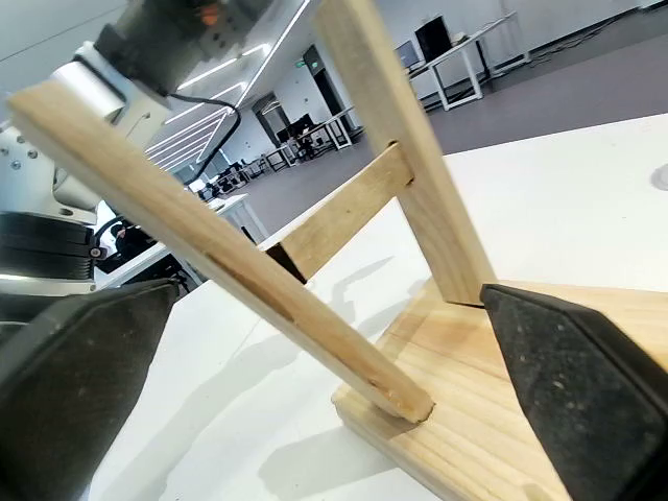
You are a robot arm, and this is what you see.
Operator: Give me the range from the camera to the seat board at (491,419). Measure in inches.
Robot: roughly 5.9 inches
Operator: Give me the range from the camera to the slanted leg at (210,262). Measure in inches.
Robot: roughly 4.4 inches
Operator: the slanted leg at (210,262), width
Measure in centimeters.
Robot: roughly 2.1 centimeters
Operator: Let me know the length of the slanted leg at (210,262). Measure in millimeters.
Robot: roughly 202 millimeters
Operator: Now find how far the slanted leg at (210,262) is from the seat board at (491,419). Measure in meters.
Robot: roughly 0.144 meters
